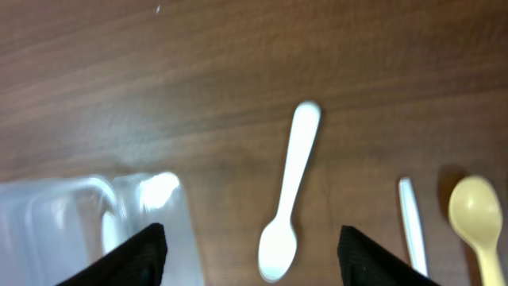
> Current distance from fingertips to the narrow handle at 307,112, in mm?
153 mm
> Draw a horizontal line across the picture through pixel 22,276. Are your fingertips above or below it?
Above
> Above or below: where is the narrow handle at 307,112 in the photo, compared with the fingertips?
Above
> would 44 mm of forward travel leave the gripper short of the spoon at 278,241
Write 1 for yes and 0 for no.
1
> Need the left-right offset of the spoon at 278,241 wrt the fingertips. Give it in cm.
Right by 2.4 cm
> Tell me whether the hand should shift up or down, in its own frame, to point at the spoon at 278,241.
Down
